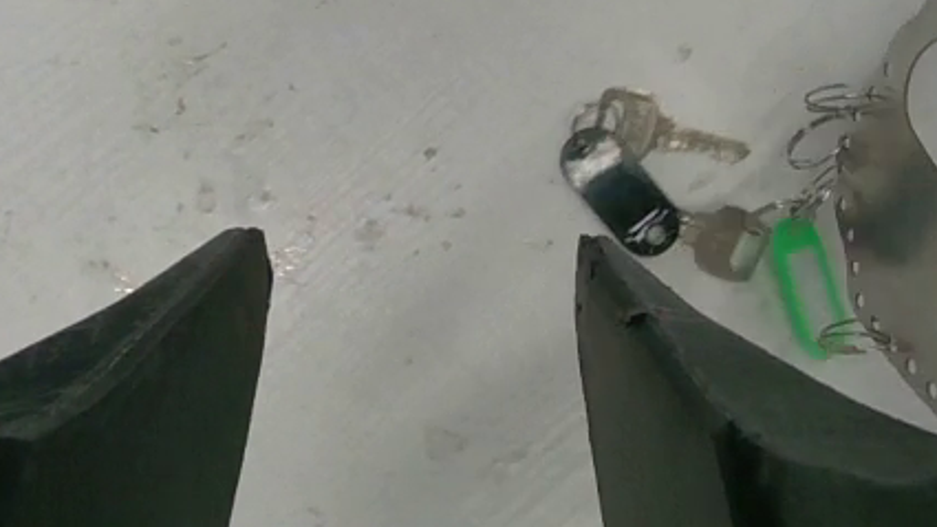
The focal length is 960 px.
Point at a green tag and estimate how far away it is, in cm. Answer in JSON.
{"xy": [797, 239], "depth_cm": 32.2}
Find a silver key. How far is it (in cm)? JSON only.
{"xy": [726, 239], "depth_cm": 32.1}
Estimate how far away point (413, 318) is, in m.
0.317
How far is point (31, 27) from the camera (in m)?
0.329
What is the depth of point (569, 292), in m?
0.318
